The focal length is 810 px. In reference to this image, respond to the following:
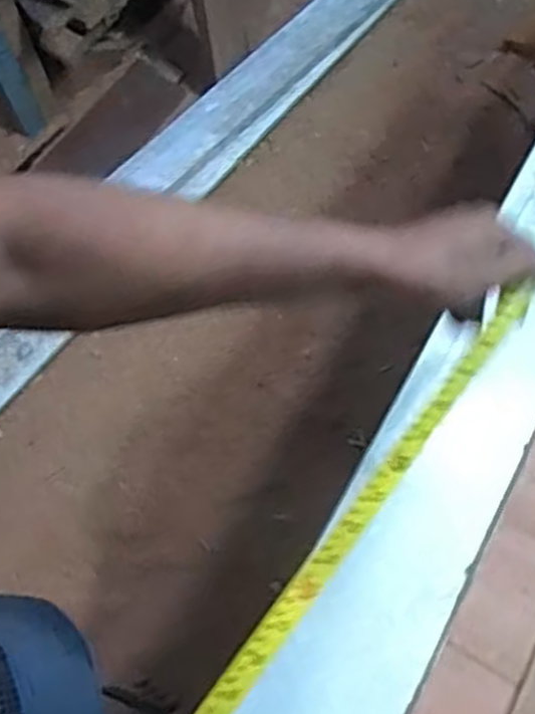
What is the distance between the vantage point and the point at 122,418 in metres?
1.585

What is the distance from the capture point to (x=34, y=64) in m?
1.702

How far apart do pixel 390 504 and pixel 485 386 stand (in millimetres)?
149

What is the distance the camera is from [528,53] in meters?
1.960

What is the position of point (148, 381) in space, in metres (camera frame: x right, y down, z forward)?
(-0.246, 0.047, 1.624)

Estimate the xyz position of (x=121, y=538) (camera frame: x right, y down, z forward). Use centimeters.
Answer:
(-27.0, 33.2, 147.5)

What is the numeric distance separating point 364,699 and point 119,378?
41.93 inches

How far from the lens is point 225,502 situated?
1504 mm

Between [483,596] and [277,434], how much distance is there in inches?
33.70

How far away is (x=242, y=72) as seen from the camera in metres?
1.856

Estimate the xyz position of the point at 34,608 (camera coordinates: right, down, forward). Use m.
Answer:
(-0.236, 0.252, 0.806)

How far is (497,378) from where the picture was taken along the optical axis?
77.4cm

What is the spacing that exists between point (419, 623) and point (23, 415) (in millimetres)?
1084

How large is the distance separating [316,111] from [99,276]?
1.605 metres

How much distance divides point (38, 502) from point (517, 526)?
1002 mm

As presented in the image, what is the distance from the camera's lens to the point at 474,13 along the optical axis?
2.067 metres

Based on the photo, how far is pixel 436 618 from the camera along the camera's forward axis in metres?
0.683

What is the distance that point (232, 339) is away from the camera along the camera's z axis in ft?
5.504
